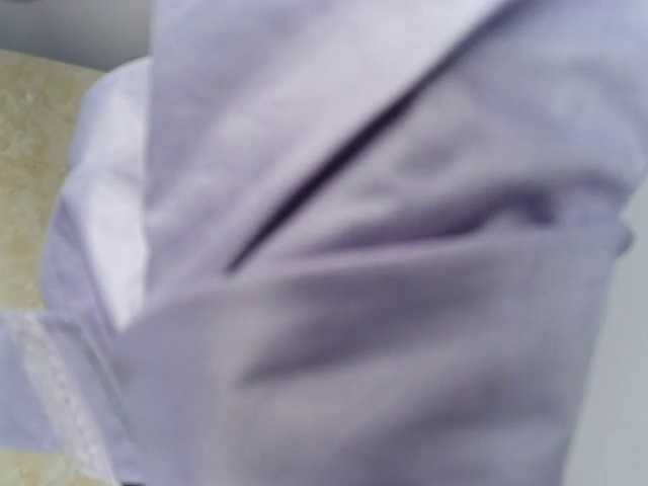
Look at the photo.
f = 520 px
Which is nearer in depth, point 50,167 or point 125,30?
point 50,167
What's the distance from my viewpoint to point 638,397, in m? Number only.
0.508
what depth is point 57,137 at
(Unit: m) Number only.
0.546
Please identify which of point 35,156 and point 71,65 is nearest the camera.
point 35,156
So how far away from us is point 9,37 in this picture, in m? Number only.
0.626
